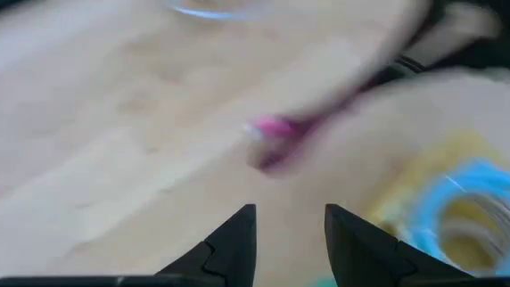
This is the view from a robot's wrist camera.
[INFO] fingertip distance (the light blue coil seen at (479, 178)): 11.5 inches
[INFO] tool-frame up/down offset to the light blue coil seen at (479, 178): down: 2.5 inches
